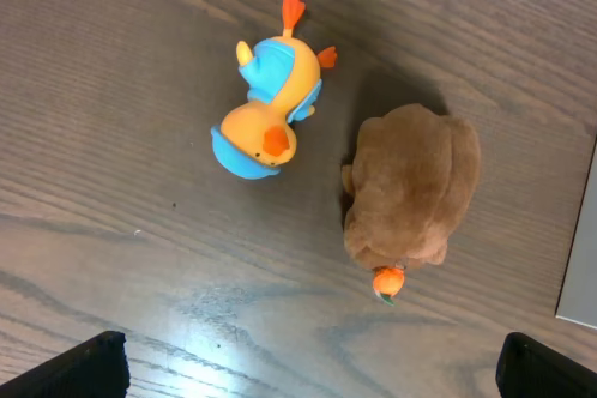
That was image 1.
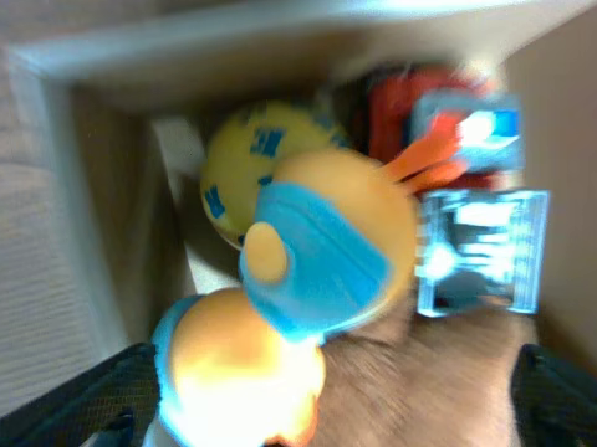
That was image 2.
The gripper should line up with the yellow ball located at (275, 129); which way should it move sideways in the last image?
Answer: Left
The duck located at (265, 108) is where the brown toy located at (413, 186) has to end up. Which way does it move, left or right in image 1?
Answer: Left
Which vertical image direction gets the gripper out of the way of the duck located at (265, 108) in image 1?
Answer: Down
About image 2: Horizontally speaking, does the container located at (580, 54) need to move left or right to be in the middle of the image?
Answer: Left
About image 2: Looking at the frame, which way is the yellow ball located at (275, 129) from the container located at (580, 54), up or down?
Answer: Down
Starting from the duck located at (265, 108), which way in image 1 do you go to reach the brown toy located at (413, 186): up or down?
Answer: Down
